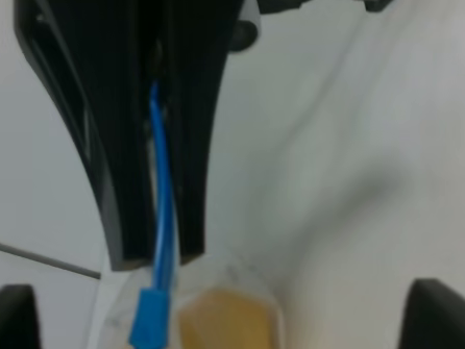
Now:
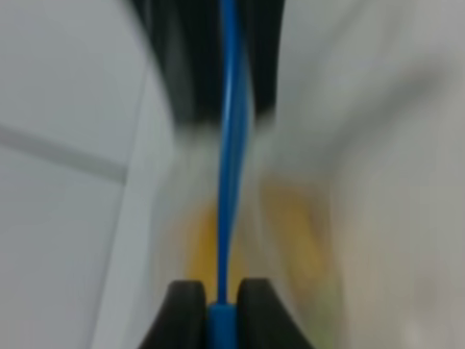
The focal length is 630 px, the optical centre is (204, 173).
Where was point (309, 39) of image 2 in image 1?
[265, 189]
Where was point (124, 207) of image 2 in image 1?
out of view
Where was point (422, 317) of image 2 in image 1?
out of view
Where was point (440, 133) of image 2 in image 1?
[388, 296]
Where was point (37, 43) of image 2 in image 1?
[6, 188]
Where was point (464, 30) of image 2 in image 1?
[403, 194]
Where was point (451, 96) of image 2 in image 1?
[396, 258]
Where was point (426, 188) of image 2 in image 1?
out of view
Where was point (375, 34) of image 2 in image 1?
[324, 190]
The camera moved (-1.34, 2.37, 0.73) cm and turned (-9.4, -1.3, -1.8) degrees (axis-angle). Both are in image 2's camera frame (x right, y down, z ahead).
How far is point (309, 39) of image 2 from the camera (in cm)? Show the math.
Same point in image 1: (265, 189)
Lens distortion: small
Corrected for the turn = (265, 189) rotated by (9.4, 1.3, 1.8) degrees = (281, 87)
Parallax in y = 87 - 39 = 48 px
Pixels from centre = 87 - 173 = -86 px
Depth = (focal length × move down - pixels from centre × move ahead) / parallax = (630 × 2.37 - (-86) × 0.73) / 48 = (1493.1 - (-62.78)) / 48 = 1555.88 / 48 = 32.4 cm
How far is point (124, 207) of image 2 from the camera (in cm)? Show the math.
Same point in image 1: out of view, so can't triangulate
Depth ≈ 46.2 cm
